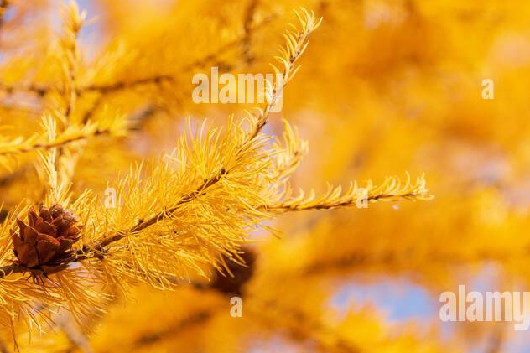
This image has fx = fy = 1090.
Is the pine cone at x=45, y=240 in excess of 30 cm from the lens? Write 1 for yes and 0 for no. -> 1
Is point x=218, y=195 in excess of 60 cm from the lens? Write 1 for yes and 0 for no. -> 0
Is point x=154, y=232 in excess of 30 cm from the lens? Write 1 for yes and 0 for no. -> 1
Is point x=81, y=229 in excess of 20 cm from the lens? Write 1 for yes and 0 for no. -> 1
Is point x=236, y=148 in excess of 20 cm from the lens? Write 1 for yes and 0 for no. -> 1
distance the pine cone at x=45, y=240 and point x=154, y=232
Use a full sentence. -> The distance of the pine cone at x=45, y=240 from point x=154, y=232 is about 4.3 cm.
